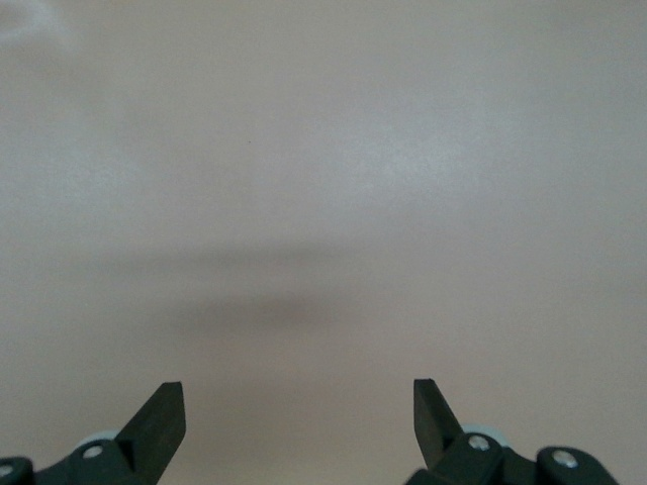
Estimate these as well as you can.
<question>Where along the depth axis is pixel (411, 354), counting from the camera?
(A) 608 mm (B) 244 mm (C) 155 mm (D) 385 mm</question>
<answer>(A) 608 mm</answer>
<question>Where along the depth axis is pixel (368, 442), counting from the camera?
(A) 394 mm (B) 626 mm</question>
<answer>(B) 626 mm</answer>
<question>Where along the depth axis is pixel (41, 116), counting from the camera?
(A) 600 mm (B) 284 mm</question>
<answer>(A) 600 mm</answer>
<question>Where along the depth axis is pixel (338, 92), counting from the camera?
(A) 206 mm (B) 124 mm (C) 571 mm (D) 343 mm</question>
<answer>(C) 571 mm</answer>
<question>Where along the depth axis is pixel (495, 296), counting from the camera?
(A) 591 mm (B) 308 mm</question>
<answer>(A) 591 mm</answer>
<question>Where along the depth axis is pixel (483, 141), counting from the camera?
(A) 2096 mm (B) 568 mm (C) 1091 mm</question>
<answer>(B) 568 mm</answer>
